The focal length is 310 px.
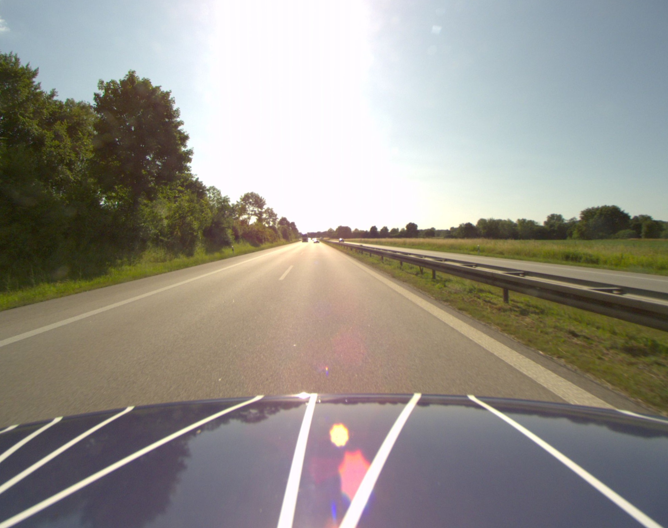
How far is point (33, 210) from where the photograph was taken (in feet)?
40.6

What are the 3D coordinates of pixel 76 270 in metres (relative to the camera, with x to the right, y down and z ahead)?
(-12.34, 0.29, 13.81)

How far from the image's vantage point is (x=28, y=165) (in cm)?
1249

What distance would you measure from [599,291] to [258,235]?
6299 centimetres

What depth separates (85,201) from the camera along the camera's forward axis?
50.0 feet

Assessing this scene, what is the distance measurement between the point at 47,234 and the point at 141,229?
8.04 meters

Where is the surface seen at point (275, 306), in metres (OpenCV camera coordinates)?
(-1.51, 1.03, 7.62)

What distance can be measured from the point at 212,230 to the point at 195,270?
72.0ft

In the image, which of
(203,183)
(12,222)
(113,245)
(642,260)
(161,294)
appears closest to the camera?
(161,294)

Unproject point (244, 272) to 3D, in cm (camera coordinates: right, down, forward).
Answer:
(-459, 42, 1514)

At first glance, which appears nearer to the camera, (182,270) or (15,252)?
(15,252)

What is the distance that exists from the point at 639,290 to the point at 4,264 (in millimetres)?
22576

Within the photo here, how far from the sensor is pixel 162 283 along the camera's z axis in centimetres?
1195

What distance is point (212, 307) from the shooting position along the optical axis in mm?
7524

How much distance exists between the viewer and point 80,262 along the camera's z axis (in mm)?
14651

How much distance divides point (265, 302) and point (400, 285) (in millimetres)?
4776

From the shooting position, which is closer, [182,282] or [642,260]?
[182,282]

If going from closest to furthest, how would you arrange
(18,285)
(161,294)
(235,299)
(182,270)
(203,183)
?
1. (235,299)
2. (161,294)
3. (18,285)
4. (182,270)
5. (203,183)

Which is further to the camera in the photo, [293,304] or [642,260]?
[642,260]

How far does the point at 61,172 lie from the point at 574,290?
1544 inches

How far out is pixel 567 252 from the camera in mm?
25542

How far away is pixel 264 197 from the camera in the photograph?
68961mm

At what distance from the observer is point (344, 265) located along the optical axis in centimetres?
1833
